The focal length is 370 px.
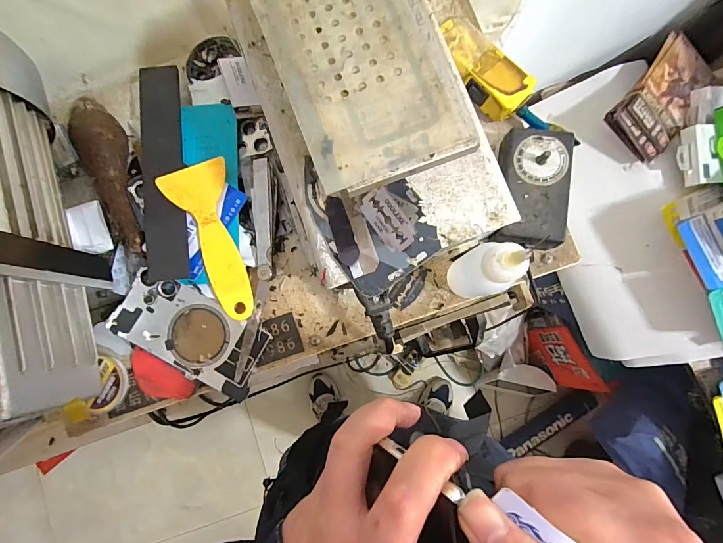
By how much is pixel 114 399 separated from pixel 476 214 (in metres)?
0.327

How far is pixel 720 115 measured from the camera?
0.695 metres

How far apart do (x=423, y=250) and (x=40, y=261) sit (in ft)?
0.962

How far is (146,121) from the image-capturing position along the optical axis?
1.051 ft

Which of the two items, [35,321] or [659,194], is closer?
[35,321]

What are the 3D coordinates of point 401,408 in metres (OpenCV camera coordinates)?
(0.022, 0.076, 0.203)

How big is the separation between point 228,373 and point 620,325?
2.634ft

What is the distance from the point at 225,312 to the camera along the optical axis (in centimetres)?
30.6

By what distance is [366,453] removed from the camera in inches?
7.21

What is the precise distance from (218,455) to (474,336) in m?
1.247

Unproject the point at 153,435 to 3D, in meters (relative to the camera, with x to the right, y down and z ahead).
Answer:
(-0.775, 0.611, 1.315)

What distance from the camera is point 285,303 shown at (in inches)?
12.53

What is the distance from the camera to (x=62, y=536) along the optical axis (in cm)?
125.2

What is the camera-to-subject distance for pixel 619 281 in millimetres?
769

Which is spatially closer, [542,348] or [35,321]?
[35,321]

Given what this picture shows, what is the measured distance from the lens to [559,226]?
28.9 centimetres

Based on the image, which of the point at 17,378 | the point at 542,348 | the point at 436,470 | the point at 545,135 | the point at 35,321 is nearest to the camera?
the point at 436,470

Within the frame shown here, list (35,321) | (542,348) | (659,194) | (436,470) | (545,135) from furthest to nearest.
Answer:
1. (542,348)
2. (659,194)
3. (545,135)
4. (35,321)
5. (436,470)

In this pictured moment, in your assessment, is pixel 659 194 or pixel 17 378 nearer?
pixel 17 378

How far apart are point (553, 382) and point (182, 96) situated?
1.205 m

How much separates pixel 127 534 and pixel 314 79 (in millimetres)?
1684

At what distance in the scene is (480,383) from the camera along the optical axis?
1.281 m

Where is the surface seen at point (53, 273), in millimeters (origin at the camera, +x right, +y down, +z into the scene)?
(-205, 2, 235)
